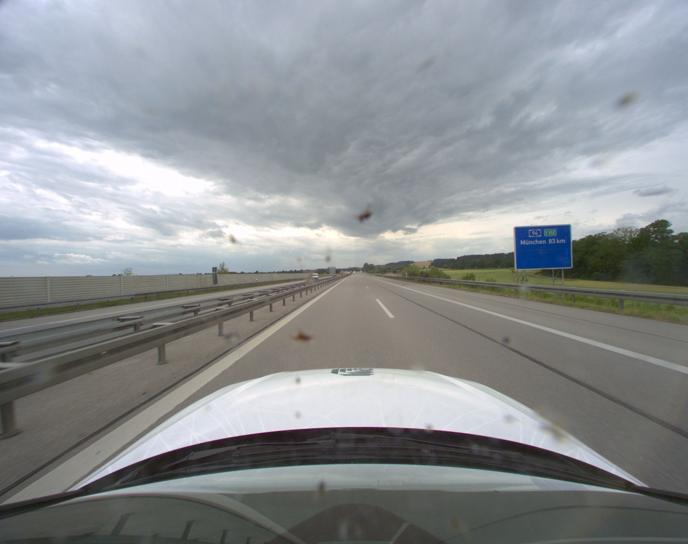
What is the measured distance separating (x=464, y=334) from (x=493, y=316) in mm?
3153

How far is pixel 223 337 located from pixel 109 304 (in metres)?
19.1

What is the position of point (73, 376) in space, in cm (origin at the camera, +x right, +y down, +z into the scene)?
(-300, 114, 280)

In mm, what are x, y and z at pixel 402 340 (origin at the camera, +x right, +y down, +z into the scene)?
(1175, 1520, 5650)

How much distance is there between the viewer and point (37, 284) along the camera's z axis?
15.9m

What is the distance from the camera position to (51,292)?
16.5m

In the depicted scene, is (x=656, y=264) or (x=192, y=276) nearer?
(x=192, y=276)

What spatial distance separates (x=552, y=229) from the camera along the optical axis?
16267 mm

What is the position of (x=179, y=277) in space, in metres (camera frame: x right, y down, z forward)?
(-18.62, 0.74, 28.29)

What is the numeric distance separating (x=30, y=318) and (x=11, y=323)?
182cm

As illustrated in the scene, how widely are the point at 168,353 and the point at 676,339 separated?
34.3ft

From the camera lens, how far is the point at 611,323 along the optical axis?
23.0 feet

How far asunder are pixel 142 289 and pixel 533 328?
95.2 ft

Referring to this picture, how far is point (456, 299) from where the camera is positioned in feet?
44.7

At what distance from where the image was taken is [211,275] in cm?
3425

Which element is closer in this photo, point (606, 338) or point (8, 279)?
point (606, 338)

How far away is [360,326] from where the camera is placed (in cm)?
721

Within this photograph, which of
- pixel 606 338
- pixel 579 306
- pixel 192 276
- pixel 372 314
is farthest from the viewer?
pixel 192 276

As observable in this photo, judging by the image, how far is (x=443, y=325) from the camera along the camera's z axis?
7117 mm

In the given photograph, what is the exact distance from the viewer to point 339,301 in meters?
13.4

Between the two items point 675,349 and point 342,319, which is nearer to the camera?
point 675,349

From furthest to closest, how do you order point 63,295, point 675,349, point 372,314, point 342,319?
point 63,295 → point 372,314 → point 342,319 → point 675,349

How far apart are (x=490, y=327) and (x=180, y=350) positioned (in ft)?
24.0
